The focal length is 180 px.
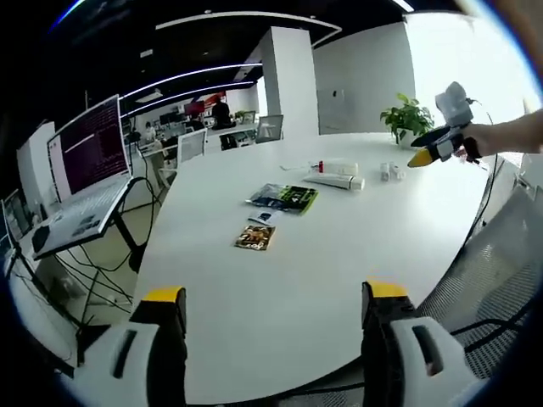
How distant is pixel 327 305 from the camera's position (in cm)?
19.9

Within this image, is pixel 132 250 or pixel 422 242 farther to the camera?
pixel 132 250

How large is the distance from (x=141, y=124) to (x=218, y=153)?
4744 mm

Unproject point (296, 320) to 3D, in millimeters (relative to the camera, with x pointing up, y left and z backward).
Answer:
(-145, -27, -186)

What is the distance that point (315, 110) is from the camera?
2853 mm

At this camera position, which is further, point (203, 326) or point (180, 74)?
point (180, 74)

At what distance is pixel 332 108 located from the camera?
10.544 feet

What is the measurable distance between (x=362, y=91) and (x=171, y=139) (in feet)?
10.636

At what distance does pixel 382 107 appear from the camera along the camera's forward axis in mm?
2202

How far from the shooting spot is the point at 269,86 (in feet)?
9.004

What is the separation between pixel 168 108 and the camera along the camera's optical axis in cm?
409.4

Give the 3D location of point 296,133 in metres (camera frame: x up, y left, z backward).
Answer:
(1.224, -0.377, -2.948)

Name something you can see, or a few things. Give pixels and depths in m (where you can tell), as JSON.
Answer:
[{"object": "small brown packet", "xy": [254, 237], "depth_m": 0.334}, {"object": "green packet", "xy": [284, 197], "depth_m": 0.451}, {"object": "mesh chair", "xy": [501, 254]}, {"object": "potted plant", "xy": [407, 119], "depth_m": 0.760}, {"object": "laptop", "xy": [85, 161]}]

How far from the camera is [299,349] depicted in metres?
0.152

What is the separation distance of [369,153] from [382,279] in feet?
2.440

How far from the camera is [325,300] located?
0.206 m

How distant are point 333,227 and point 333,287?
0.137 metres

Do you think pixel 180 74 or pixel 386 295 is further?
pixel 180 74
